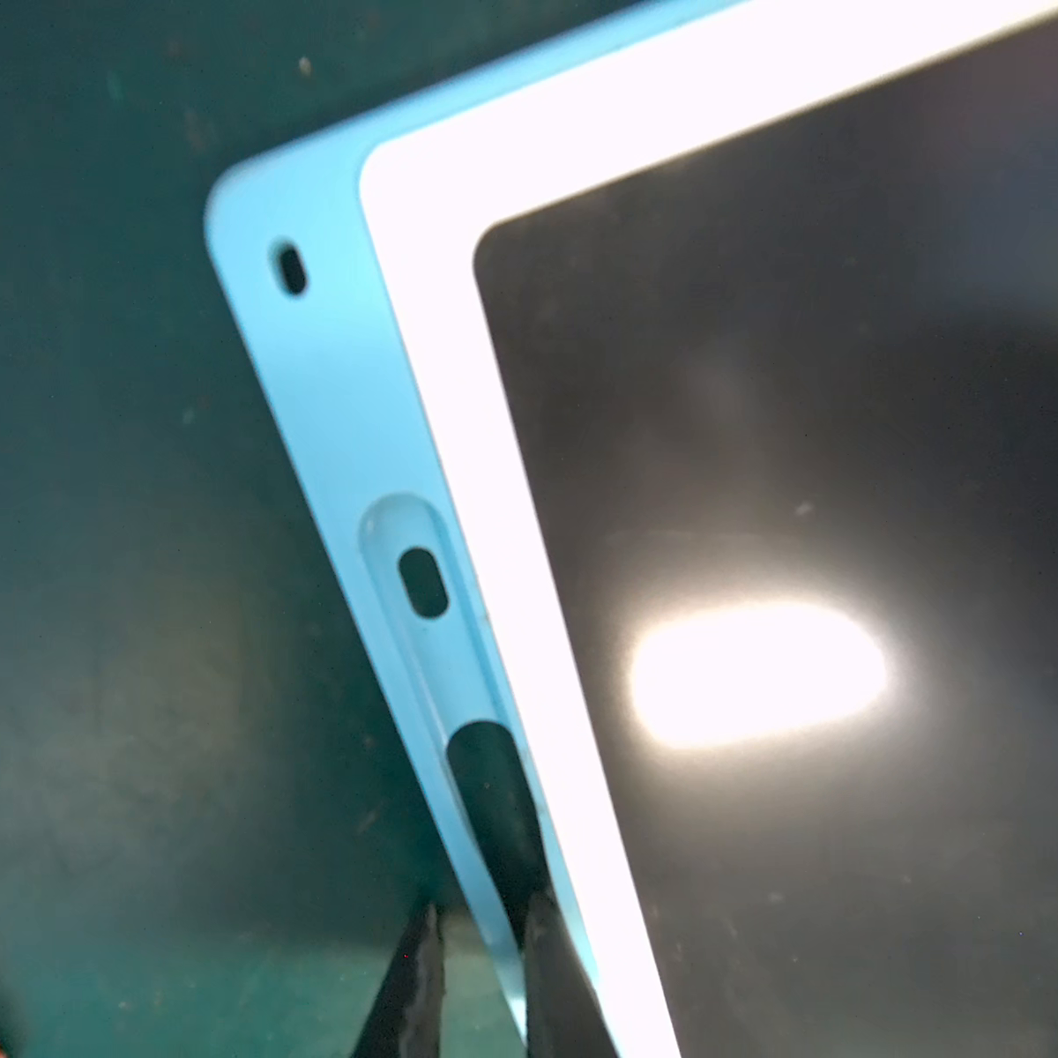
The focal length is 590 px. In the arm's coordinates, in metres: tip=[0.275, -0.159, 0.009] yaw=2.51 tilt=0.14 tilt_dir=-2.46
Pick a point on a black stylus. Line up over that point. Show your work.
Black stylus: pixel (483, 770)
Going straight down, the gripper lands at: (484, 899)
Error right in the image: about 0.001 m
Error up in the image: about 0.026 m
Image right, in the arm's axes = (cos(yaw), sin(yaw)) = (cos(2.51), sin(2.51)) = (-0.807, 0.590)
Image up, in the arm's axes = (-sin(yaw), cos(yaw)) = (-0.590, -0.807)
Move = error right * image right + error up * image up = 0.001 * (-0.807, 0.590) + 0.026 * (-0.590, -0.807) = (-0.016, -0.020) m
Goal = tip + move = (0.275, -0.159) + (-0.016, -0.020) = (0.259, -0.179) m
Length of the move = sqrt((-0.016)^2 + (-0.020)^2) = 0.026 m
Lined up before the move (within 0.02 m)? 0.026 >= 0.02, so no
